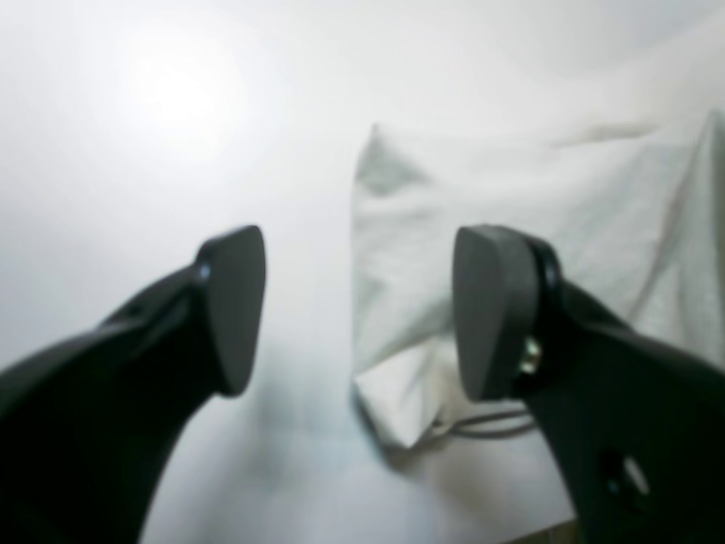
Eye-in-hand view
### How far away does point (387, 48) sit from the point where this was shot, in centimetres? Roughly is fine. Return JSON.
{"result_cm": 20}

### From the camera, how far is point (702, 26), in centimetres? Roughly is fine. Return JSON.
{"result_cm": 25}

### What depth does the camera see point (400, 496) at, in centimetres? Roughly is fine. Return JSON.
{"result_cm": 19}

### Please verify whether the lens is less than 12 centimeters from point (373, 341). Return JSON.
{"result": false}

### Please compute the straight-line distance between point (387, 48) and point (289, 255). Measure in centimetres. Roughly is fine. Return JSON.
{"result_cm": 11}

